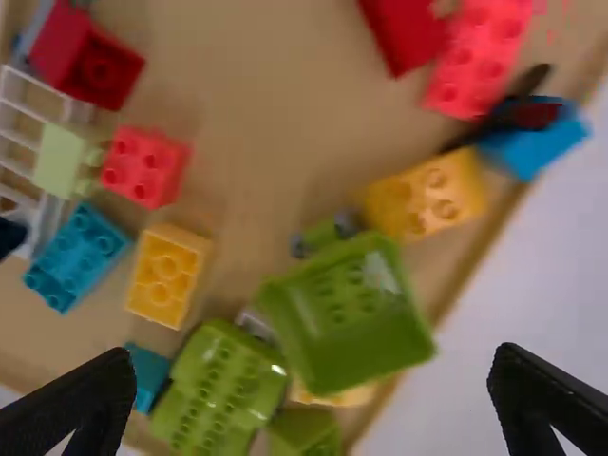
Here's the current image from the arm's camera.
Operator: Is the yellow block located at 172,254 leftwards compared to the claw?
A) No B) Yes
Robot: B)
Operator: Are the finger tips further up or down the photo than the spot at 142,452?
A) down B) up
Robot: B)
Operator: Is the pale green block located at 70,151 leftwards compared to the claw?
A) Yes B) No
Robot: A)
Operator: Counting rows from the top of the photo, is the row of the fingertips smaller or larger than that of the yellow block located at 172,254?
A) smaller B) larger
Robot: B)
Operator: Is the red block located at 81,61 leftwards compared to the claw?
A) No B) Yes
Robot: B)
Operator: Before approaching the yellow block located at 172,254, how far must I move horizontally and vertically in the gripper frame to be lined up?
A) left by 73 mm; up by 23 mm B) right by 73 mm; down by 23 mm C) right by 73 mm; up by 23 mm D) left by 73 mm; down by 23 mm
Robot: D)
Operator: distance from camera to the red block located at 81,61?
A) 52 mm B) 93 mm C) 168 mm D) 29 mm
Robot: C)
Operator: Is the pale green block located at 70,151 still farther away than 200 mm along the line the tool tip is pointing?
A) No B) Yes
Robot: A)
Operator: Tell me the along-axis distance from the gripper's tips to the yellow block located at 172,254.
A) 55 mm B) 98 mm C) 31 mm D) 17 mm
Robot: B)
